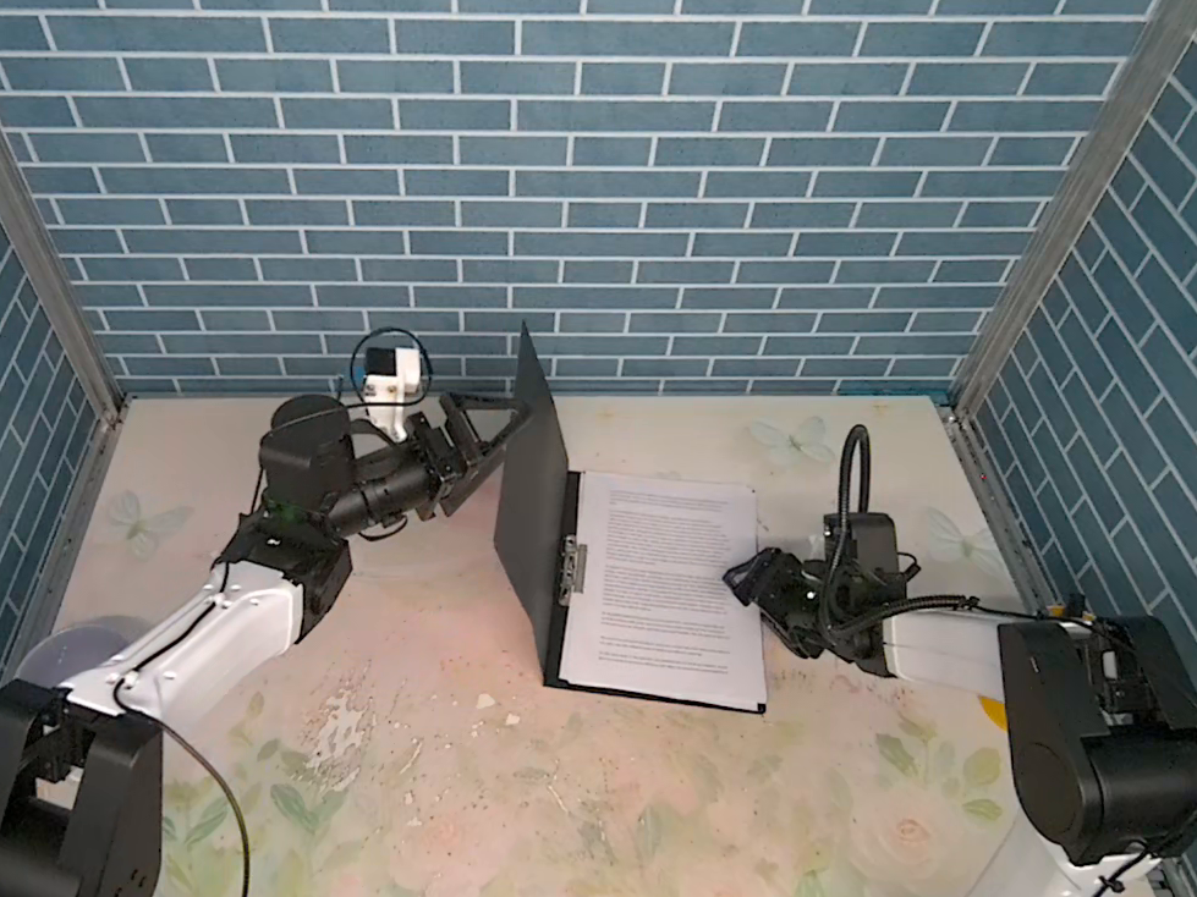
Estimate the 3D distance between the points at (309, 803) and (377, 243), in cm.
63.6
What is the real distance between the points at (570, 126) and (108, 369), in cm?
71.2
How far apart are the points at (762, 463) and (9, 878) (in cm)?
96.6
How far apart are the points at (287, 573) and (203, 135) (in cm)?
59.0
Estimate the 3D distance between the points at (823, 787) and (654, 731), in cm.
17.3
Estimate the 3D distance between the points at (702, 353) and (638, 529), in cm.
28.7
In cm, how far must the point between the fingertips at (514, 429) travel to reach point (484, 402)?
7.1
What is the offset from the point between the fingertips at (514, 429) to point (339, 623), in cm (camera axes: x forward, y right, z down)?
-11.1, -13.4, 15.4
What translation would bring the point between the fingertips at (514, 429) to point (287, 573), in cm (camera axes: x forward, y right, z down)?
-16.1, -16.1, 11.1
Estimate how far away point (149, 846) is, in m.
0.48
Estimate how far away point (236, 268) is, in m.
1.12
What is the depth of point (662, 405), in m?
1.29
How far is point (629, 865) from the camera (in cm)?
84.8
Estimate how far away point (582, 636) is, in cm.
99.4
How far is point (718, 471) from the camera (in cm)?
116.6
